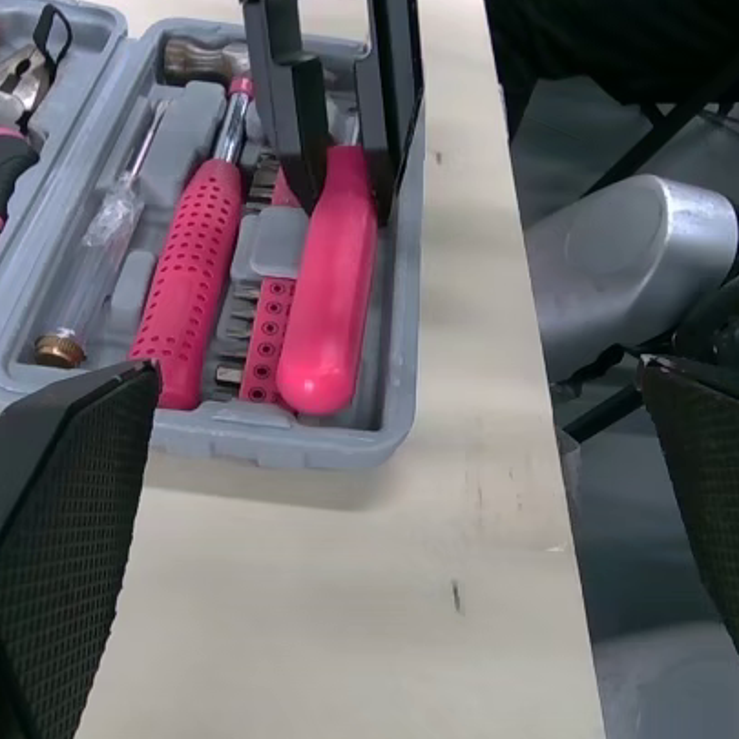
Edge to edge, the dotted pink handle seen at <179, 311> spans two centimetres.
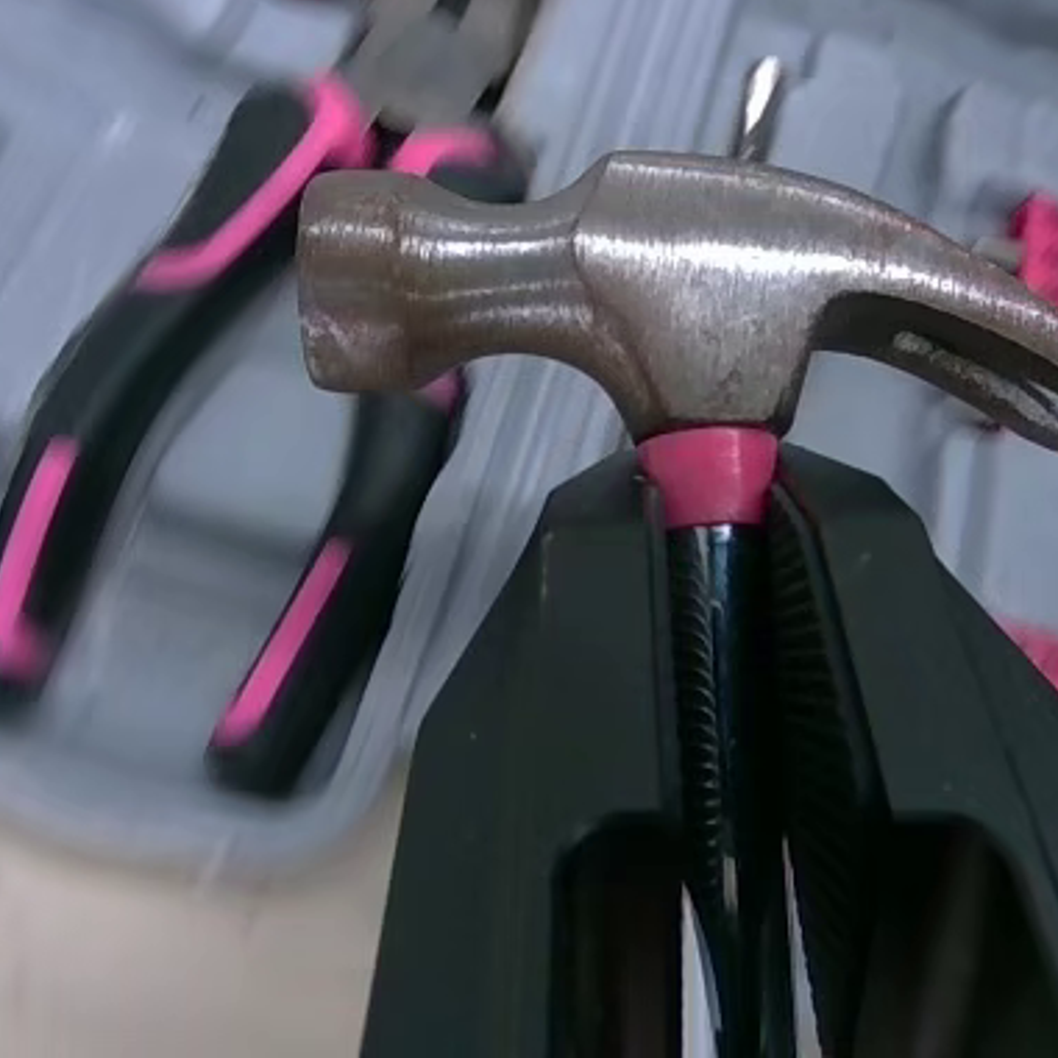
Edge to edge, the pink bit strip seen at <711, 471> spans one centimetre.
